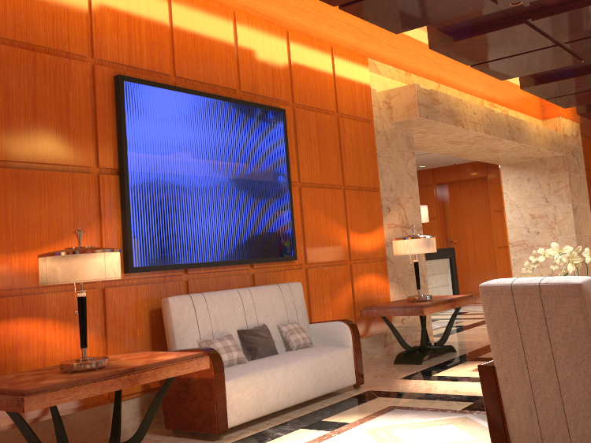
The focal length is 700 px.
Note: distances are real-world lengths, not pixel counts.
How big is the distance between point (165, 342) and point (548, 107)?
10577mm

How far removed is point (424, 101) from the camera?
337 inches

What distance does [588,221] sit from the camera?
14084mm

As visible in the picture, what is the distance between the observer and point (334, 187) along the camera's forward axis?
738 centimetres

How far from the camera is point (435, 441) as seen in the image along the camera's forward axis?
4.21m

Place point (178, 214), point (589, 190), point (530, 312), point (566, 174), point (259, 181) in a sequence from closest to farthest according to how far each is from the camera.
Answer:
point (530, 312) < point (178, 214) < point (259, 181) < point (566, 174) < point (589, 190)

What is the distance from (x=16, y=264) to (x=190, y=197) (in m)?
1.55

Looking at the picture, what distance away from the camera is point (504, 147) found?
459 inches

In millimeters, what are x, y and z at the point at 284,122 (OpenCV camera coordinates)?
(-106, -947, 6643)

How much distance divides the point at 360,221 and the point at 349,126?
3.46ft

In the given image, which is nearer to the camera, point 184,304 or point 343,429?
point 343,429

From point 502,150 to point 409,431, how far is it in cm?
835

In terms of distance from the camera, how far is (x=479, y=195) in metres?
16.1

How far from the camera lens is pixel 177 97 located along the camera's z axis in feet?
18.2

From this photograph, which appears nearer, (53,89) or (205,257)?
(53,89)

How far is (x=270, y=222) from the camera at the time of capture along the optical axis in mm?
6336

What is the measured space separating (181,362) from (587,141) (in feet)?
46.8

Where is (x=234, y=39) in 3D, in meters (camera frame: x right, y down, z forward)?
(-0.55, -1.66, 6.30)

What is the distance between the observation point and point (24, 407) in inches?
134

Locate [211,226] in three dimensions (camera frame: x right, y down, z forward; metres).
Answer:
(-0.68, 0.04, 5.73)

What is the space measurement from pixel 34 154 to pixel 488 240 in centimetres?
1302

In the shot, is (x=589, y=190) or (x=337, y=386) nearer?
(x=337, y=386)

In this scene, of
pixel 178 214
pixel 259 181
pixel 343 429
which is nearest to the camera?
pixel 343 429
